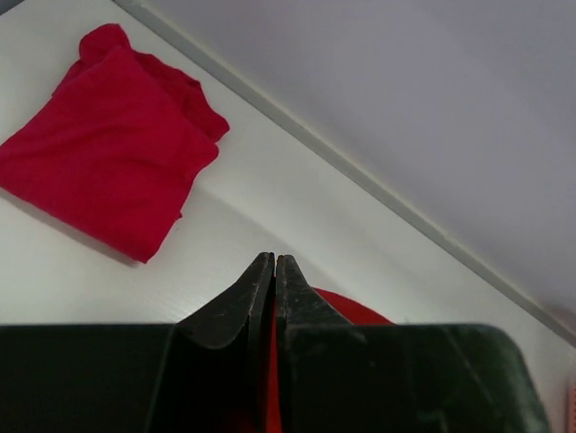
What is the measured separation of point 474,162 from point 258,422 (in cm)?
46.1

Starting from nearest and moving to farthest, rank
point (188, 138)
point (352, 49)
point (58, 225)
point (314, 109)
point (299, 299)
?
point (299, 299) < point (58, 225) < point (188, 138) < point (352, 49) < point (314, 109)

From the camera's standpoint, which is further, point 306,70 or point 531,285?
point 531,285

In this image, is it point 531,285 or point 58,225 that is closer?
point 58,225

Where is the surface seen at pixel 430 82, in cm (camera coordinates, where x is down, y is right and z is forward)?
(-14.7, 15.7, 41.5)

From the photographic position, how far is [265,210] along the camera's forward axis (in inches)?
17.16

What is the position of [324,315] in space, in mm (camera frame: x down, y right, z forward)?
(22, 8, 85)

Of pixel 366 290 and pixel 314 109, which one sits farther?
pixel 314 109

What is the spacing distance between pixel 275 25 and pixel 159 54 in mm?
138

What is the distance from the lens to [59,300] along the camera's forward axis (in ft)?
1.019

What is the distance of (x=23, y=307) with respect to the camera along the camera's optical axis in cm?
29.7

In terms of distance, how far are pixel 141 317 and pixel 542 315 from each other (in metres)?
0.642

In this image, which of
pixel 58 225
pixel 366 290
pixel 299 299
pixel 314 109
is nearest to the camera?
pixel 299 299

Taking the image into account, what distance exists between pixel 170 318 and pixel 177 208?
10.1 cm

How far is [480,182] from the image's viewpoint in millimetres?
495

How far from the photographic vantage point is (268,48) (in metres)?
0.461

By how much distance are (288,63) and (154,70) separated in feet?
0.528

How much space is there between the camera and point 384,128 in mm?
488

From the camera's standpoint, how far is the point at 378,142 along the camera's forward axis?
0.508 m

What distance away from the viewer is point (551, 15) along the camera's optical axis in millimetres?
325

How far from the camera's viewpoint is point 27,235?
0.316 metres

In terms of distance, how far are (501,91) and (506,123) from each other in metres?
0.041

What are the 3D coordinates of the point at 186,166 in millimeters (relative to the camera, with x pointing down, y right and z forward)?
(-49, -99, 375)
